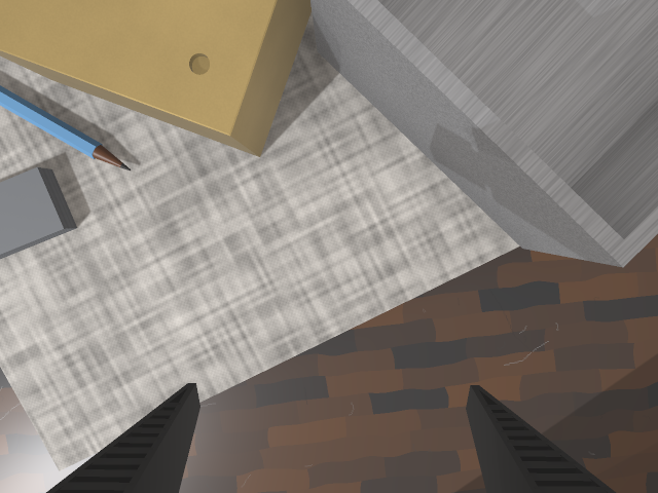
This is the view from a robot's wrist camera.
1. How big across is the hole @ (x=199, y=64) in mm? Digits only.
8
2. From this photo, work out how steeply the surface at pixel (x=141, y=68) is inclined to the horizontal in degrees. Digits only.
0
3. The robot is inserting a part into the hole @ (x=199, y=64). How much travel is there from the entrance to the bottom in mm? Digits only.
3
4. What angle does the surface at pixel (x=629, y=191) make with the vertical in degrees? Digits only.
0
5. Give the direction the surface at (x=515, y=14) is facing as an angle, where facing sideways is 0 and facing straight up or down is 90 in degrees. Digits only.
90
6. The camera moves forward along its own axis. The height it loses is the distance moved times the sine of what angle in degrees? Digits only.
86
